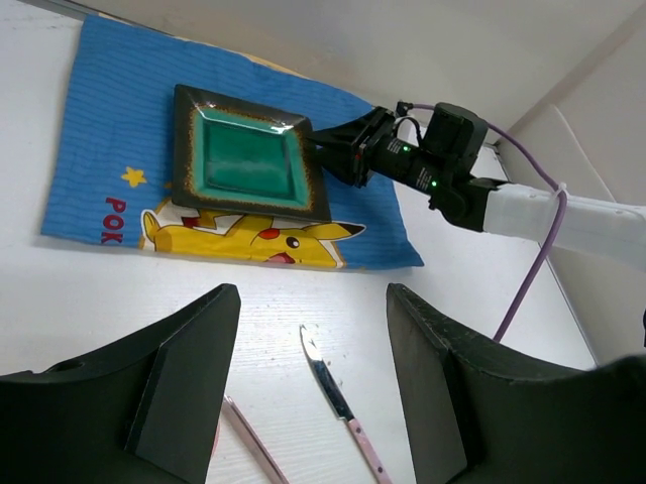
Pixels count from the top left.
**As seen in the frame, should the blue placemat at <115, 153> be carried up or down to reach the knife at <328, 385>?
A) up
B) down**
B)

**keeping the gripper still, which horizontal direction in the frame should the square green plate at <243, 155> go to line up with it?
A) right
B) left**
A)

**Given that the knife at <328, 385> won't move, must the blue placemat at <115, 153> go left or right to reach it?
A) left
B) right**
B)

**Which direction on screen, down or up, brings the square green plate at <243, 155> to the knife at <328, 385>?
A) down
B) up**
A)

